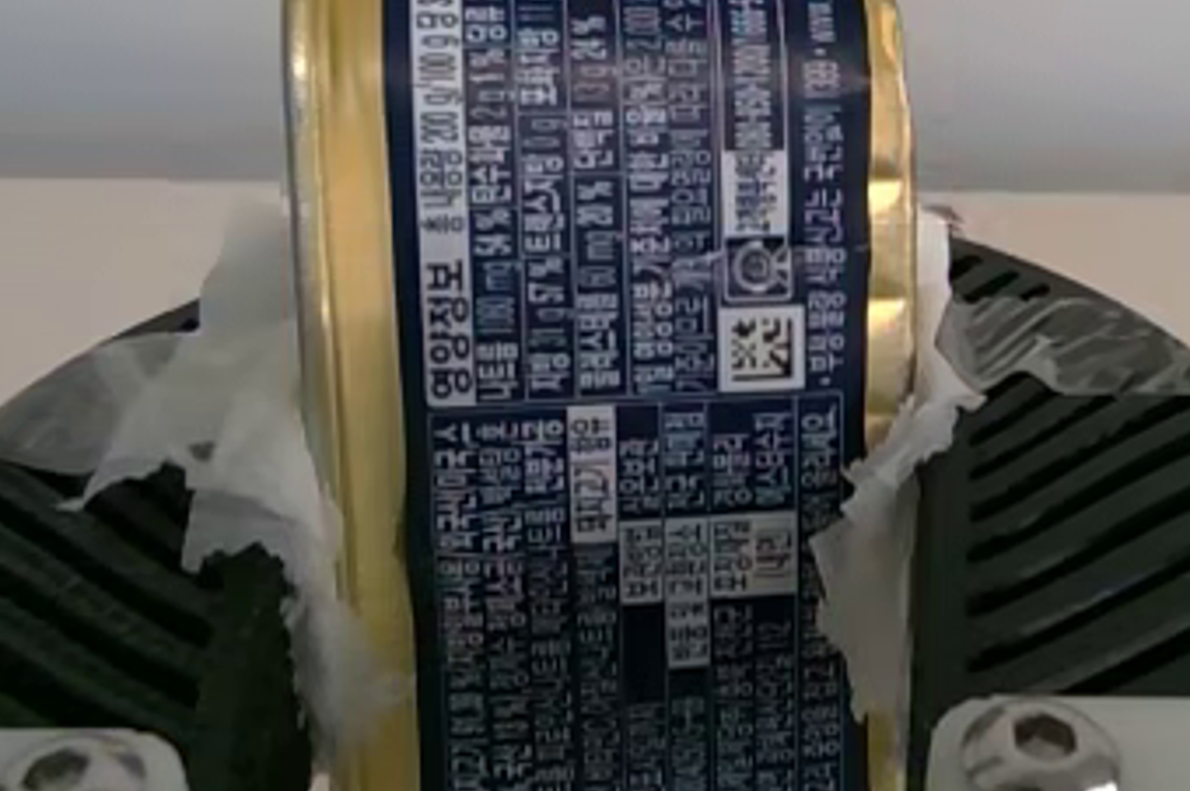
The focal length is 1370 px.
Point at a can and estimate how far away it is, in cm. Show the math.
Location: (607, 278)
Edge pixels: (313, 444), (893, 410)
Size in pixels = √((893 - 313)² + (444 - 410)²) = 581 px
Physical size ≈ 4.4 cm
Depth = focal length × physical size / size in pixels = 1370 × 4.4 / 581 = 10.4 cm
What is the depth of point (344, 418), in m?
0.10
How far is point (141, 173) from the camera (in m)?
0.41
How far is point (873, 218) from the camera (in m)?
0.10
